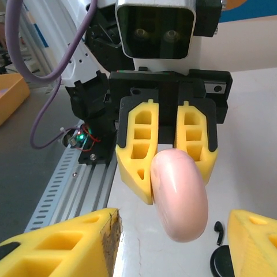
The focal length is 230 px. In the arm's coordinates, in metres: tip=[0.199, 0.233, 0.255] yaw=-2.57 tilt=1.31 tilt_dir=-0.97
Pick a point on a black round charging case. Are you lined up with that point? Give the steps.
Black round charging case: pixel (221, 264)
Spot straight below the gripper: (176, 230)
Offset right in the picture: about 0.038 m
Offset up in the picture: about 0.060 m, ignoring height (the point only appears below the landing spot because of the viewpoint)
Picture right, in the arm's axes = (cos(yaw), sin(yaw)) = (cos(-2.57), sin(-2.57)) = (-0.841, -0.541)
Picture up, in the arm's axes = (-sin(yaw), cos(yaw)) = (0.541, -0.841)
Move = offset right * picture right + offset up * picture up = 0.038 * (-0.841, -0.541) + 0.060 * (0.541, -0.841) = (0.001, -0.071) m
Target = tip + move = (0.199, 0.233) + (0.001, -0.071) = (0.200, 0.162) m
Distance to move = sqrt(0.001^2 + (-0.071)^2) = 0.071 m
Lined up (within 0.02 m)? 0.071 >= 0.02, so no
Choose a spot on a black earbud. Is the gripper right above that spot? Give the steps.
Black earbud: pixel (219, 230)
Spot straight below the gripper: (176, 230)
Offset right in the picture: about 0.043 m
Offset up in the picture: about 0.111 m
Picture right, in the arm's axes = (cos(yaw), sin(yaw)) = (cos(-2.57), sin(-2.57)) = (-0.841, -0.541)
Picture up, in the arm's axes = (-sin(yaw), cos(yaw)) = (0.541, -0.841)
Move = offset right * picture right + offset up * picture up = 0.043 * (-0.841, -0.541) + 0.111 * (0.541, -0.841) = (0.024, -0.117) m
Target = tip + move = (0.199, 0.233) + (0.024, -0.117) = (0.223, 0.116) m
Distance to move = sqrt(0.024^2 + (-0.117)^2) = 0.119 m
Lined up (within 0.02 m)? 0.119 >= 0.02, so no
